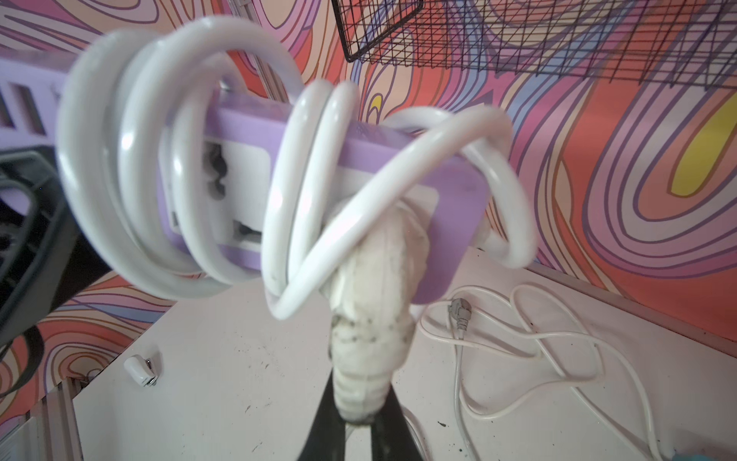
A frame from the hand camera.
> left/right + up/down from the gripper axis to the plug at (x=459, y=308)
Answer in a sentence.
It's 17.5 centimetres right and 22.2 centimetres down.
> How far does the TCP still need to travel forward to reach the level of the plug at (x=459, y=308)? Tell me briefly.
Still 27.9 centimetres.
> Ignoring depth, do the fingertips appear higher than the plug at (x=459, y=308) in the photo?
No.
